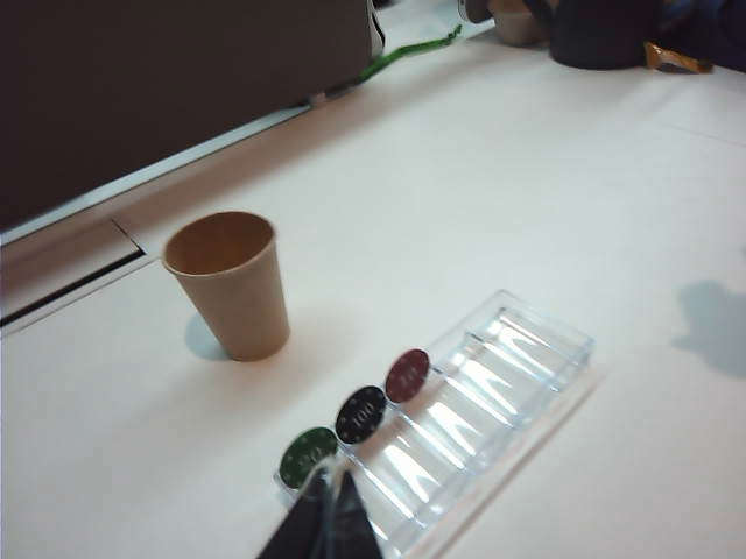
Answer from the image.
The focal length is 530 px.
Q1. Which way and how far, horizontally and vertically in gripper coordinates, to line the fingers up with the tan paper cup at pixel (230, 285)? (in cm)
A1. left by 9.0, down by 8.7

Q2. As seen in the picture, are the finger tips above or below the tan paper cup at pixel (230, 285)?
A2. below

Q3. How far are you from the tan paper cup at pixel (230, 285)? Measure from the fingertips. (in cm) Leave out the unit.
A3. 26.0

